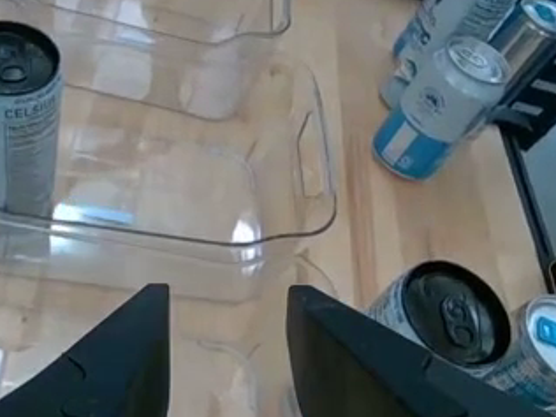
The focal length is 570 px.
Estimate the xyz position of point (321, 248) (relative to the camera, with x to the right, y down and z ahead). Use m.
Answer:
(0.033, 0.033, 0.480)

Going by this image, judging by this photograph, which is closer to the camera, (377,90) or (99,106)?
(99,106)

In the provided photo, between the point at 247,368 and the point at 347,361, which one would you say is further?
the point at 247,368

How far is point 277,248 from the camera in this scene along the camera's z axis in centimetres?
46.4

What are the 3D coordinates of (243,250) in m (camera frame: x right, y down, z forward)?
(-0.028, 0.033, 0.448)

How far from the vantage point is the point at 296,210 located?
0.49 meters

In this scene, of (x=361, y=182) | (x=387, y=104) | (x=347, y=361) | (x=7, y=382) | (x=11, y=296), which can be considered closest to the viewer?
(x=347, y=361)

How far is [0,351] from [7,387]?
0.02 metres

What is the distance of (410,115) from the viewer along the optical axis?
525 millimetres

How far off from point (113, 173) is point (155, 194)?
0.04 meters

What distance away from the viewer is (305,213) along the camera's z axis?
0.50m

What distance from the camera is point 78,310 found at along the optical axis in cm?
37.1

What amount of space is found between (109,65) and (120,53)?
2.2 cm

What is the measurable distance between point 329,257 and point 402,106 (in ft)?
0.53

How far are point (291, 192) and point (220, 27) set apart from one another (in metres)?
0.22

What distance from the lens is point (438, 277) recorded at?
28.8cm

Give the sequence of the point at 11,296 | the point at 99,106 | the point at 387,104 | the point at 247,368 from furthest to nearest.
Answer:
the point at 387,104 → the point at 99,106 → the point at 247,368 → the point at 11,296

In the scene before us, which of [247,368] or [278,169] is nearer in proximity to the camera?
[247,368]

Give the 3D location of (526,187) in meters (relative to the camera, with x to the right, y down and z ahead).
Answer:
(0.248, -0.021, 0.624)

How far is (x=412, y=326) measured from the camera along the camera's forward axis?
0.873ft

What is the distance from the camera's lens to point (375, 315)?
29.0 cm

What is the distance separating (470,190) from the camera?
0.59m

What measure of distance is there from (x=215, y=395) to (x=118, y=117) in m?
0.25
